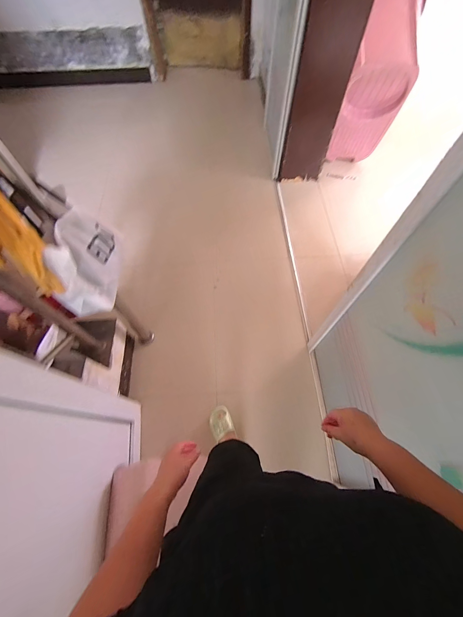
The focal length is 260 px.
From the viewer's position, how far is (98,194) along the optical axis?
1.898 meters

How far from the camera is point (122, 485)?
832mm

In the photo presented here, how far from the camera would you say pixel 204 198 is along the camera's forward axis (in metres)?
2.005

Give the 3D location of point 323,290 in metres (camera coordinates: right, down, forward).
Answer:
(0.561, -0.109, 1.600)

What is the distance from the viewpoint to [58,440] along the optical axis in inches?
28.04

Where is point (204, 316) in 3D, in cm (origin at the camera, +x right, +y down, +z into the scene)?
(-15.6, 4.6, 151.8)

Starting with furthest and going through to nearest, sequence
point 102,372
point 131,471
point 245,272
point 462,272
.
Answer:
point 245,272 → point 102,372 → point 131,471 → point 462,272

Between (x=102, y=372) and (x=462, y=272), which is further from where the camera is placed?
(x=102, y=372)

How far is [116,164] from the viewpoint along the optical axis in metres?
2.135

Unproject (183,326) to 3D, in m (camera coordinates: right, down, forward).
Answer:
(-0.276, 0.100, 1.494)

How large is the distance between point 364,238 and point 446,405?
132.7 centimetres

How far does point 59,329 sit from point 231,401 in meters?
0.809

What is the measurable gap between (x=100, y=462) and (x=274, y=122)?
252.8 cm

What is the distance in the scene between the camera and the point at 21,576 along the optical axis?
54.6 centimetres

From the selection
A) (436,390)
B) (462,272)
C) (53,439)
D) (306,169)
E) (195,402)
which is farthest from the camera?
(306,169)

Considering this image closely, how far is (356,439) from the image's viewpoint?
46.0 centimetres

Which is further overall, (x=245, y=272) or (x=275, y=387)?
(x=245, y=272)

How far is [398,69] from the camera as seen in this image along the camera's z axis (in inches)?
59.74

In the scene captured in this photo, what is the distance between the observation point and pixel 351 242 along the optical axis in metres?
1.655

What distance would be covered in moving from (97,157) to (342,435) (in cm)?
250.6

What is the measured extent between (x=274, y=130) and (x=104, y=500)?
2.604 metres

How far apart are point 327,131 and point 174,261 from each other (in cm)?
131.9

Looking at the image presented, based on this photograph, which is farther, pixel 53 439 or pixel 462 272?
pixel 53 439
